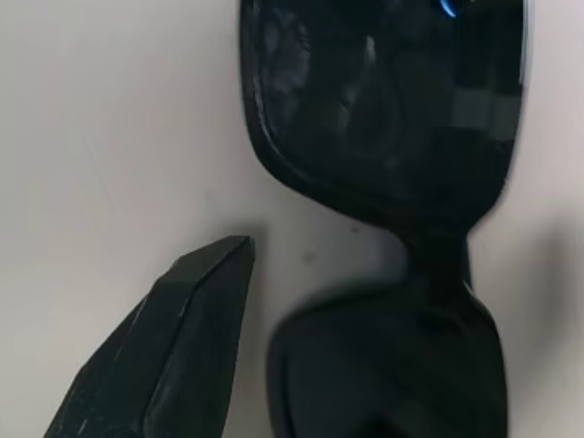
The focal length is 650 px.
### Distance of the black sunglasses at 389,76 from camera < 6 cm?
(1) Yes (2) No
(2) No

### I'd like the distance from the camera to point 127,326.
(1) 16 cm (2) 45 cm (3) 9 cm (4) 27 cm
(3) 9 cm

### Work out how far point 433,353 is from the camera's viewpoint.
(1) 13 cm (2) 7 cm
(1) 13 cm

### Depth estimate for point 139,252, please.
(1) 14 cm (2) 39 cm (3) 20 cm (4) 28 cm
(1) 14 cm

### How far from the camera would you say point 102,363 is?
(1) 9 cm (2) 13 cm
(1) 9 cm

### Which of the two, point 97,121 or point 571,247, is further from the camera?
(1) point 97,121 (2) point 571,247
(2) point 571,247

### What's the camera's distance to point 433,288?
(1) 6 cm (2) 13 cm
(2) 13 cm

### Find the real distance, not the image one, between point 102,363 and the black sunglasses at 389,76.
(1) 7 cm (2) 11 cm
(1) 7 cm

